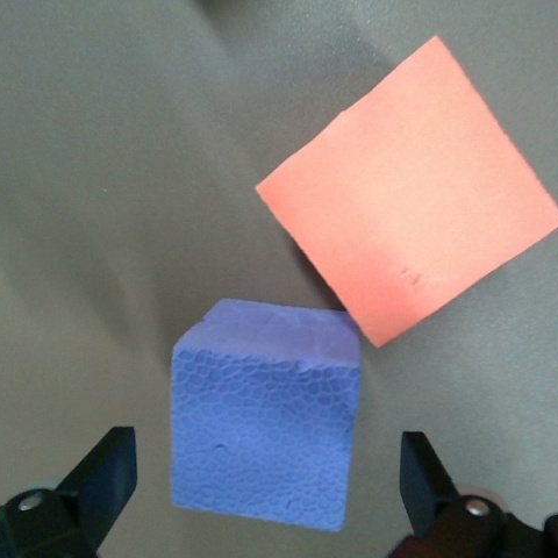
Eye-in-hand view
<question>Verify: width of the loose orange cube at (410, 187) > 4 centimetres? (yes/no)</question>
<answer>yes</answer>
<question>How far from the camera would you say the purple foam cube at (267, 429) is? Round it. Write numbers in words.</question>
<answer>fourteen centimetres</answer>
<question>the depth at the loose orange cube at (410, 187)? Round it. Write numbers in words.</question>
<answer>twelve centimetres</answer>
